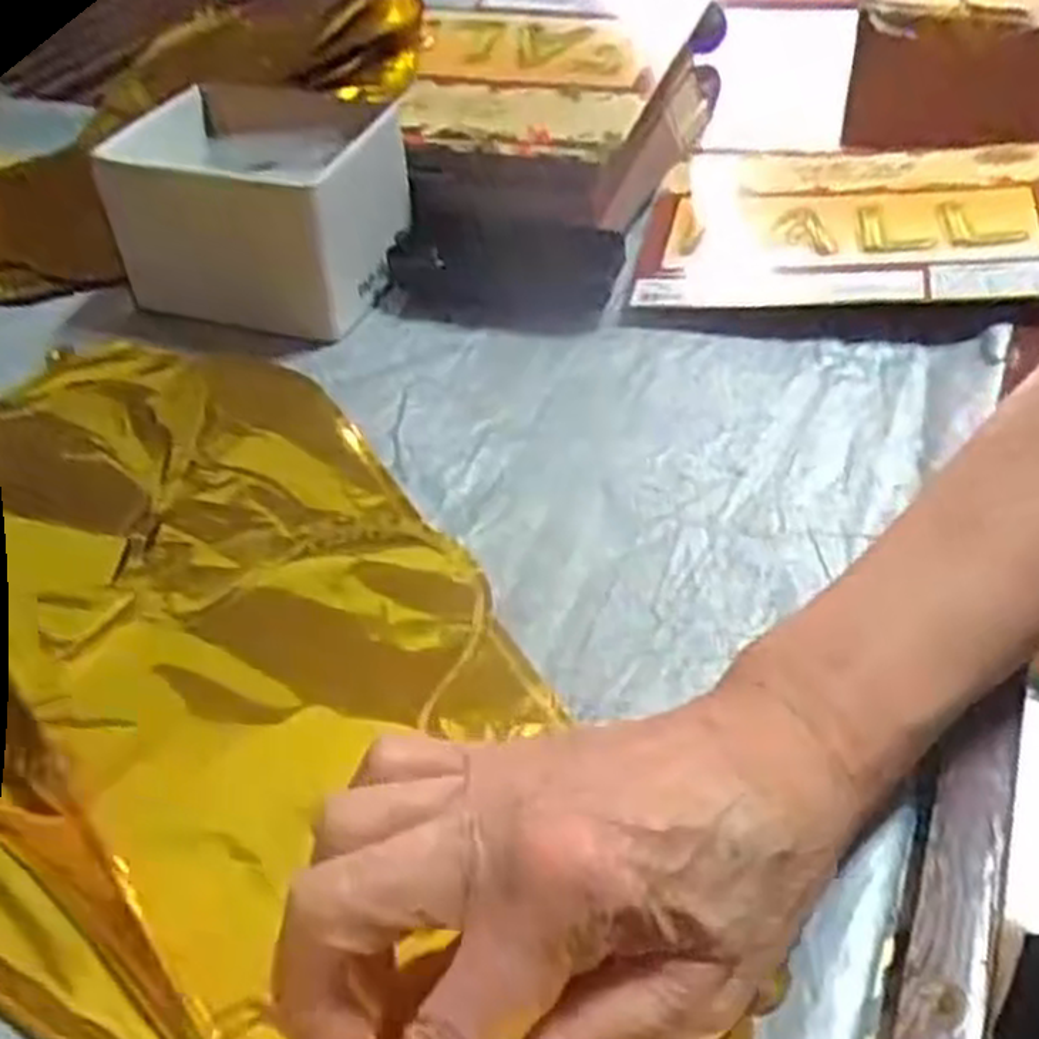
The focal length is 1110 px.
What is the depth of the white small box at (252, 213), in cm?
53.9
